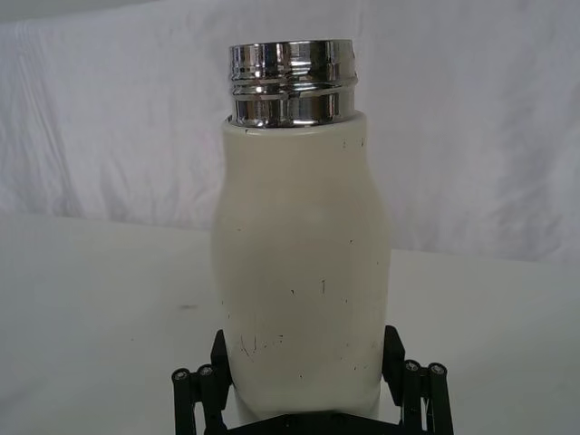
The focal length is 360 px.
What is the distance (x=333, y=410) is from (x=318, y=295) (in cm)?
5.4

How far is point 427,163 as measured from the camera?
44.9 centimetres

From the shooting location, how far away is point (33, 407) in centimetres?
26.5

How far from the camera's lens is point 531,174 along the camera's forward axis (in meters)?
0.421

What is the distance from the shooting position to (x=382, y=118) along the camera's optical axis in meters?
0.441

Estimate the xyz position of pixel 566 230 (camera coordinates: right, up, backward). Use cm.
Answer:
(33.9, -0.9, -43.7)

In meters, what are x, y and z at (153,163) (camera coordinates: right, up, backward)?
(-0.227, 0.097, -0.580)

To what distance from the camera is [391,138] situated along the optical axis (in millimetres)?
448

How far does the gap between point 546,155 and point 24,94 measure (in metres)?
0.786

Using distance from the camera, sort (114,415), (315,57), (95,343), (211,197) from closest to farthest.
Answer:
(315,57) → (114,415) → (95,343) → (211,197)

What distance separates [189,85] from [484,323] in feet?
1.526

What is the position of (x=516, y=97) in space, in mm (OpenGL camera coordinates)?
(248, 140, -392)

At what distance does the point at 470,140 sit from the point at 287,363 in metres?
0.392

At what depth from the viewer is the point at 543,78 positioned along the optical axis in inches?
14.89

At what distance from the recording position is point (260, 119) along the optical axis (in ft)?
0.360

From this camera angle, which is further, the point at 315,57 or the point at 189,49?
the point at 189,49

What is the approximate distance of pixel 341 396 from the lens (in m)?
0.140

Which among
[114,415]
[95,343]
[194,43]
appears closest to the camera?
[114,415]

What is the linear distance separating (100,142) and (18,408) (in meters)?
0.446

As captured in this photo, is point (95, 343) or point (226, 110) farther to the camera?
point (226, 110)

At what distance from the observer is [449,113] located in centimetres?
41.8

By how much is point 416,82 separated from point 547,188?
0.665 ft

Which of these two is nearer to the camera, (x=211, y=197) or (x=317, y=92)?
(x=317, y=92)
